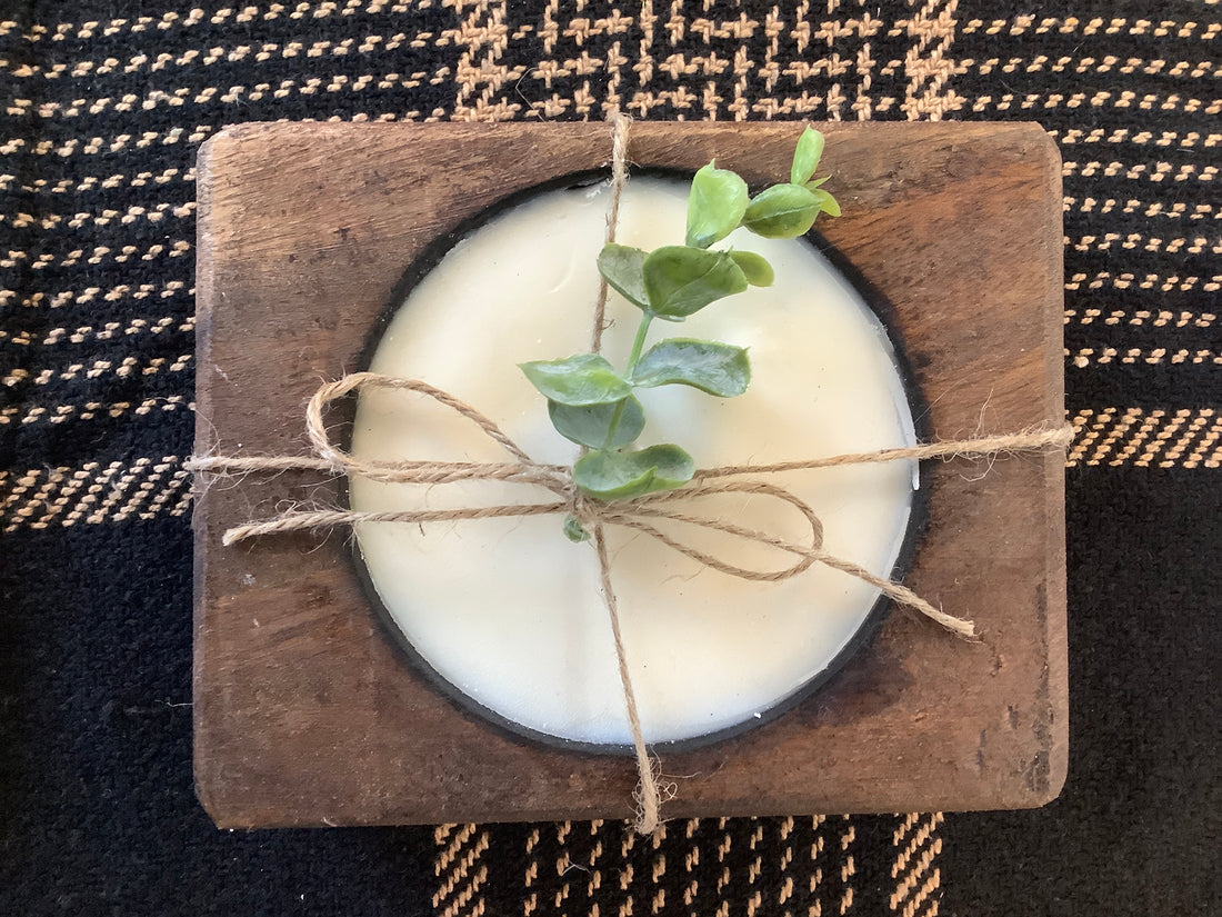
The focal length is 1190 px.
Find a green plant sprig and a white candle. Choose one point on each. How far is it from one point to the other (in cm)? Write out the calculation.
Green plant sprig: pixel (671, 300), depth ≈ 18.2 cm
White candle: pixel (669, 602), depth ≈ 20.2 cm
Offset across the image ≈ 4.9 cm
Depth offset = 20.2 - 18.2 = 2.0 cm
Total distance = √(offset across the image² + depth offset²) = √(4.9² + 2.0²) = 5.3 cm
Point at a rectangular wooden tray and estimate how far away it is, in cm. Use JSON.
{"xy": [444, 765], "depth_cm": 20.0}
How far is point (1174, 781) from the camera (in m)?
0.27
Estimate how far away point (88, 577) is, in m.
0.26
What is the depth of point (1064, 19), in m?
0.27
